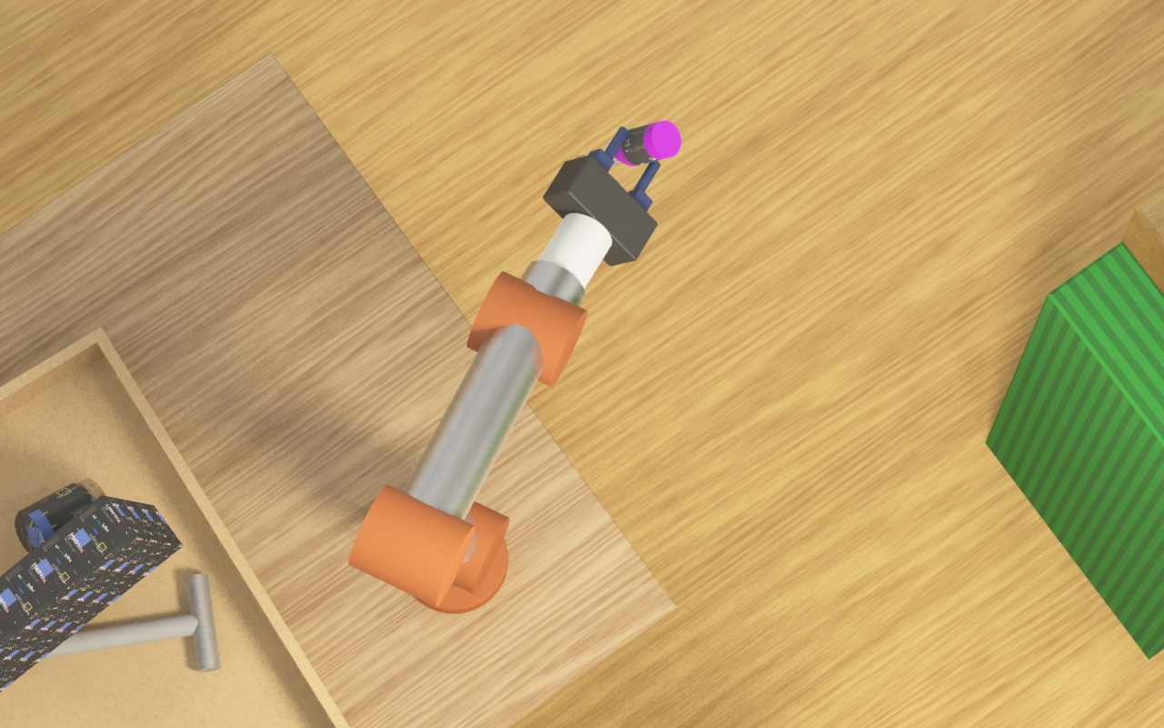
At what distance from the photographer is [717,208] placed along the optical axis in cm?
581.7

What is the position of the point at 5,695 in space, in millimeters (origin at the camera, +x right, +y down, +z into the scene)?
(-664, 382, 5053)

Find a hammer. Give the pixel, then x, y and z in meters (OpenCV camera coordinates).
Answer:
(159,630), at (-0.485, 0.306, 5.044)

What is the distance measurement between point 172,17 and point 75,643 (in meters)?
1.15

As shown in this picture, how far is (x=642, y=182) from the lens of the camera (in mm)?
4996

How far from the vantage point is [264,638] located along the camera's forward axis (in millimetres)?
5068

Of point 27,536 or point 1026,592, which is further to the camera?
point 1026,592

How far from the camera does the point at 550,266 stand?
16.002ft

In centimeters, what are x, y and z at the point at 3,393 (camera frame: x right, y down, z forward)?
(-66.7, 3.4, 506.0)

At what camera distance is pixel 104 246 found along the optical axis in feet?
16.99

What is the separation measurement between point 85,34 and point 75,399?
88.8 cm

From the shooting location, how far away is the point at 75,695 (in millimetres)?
5053

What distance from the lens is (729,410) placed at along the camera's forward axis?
18.881 ft

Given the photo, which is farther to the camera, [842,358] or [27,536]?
[842,358]

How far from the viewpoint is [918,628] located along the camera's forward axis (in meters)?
5.69

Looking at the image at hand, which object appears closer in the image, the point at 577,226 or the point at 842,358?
the point at 577,226

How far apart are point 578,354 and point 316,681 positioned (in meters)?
0.92

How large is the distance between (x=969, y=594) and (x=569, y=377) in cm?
59.5
